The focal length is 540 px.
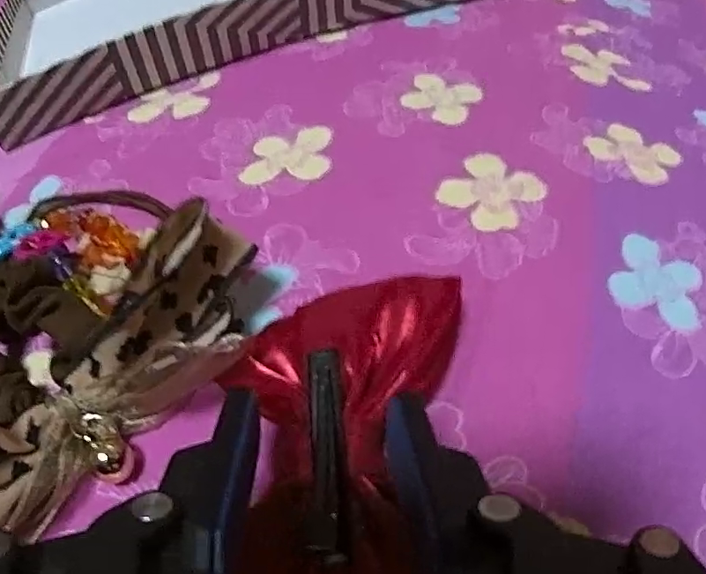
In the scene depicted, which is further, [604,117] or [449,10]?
[449,10]

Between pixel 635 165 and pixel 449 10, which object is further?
pixel 449 10

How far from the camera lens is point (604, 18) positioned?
11.10 inches

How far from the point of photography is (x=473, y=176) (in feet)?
0.66

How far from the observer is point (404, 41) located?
0.881 feet

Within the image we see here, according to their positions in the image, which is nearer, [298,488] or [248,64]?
[298,488]

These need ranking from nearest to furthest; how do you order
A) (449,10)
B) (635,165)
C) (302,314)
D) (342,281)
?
(302,314), (342,281), (635,165), (449,10)

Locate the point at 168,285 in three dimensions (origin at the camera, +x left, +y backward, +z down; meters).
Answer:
(0.051, -0.144, 0.000)

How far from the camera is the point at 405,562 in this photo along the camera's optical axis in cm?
10.3

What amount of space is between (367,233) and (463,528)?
4.94 inches

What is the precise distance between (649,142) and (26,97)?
0.30 m

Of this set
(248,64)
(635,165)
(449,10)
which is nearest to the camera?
(635,165)

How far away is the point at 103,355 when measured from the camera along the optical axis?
136mm

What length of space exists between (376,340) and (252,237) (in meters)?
0.07

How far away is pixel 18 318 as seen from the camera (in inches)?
5.79

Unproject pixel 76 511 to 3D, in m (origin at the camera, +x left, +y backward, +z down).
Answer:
(0.079, -0.132, 0.066)

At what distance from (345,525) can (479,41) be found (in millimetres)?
253

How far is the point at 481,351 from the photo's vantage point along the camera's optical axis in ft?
0.52

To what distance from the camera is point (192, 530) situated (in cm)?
7.4

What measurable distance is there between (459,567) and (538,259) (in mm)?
127

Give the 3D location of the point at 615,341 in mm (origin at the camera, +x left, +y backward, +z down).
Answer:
(-83, -154, 18)

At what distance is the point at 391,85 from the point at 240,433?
192 mm

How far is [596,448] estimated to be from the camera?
13.6 cm
